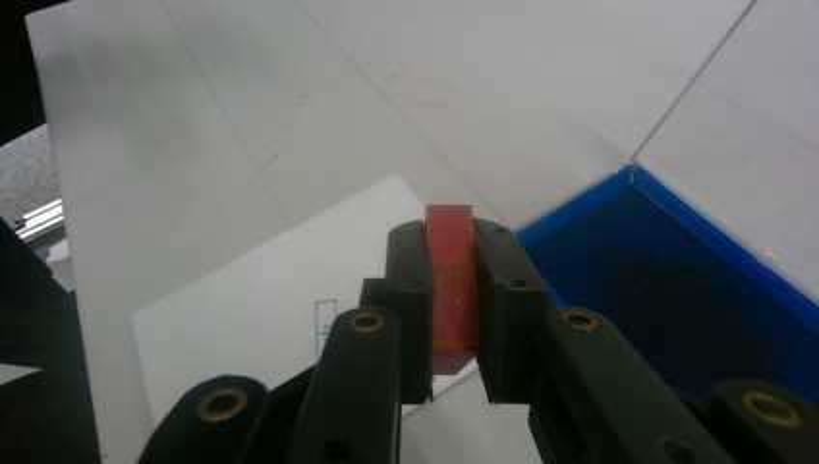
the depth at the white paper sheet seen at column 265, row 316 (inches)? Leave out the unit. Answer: 7.6
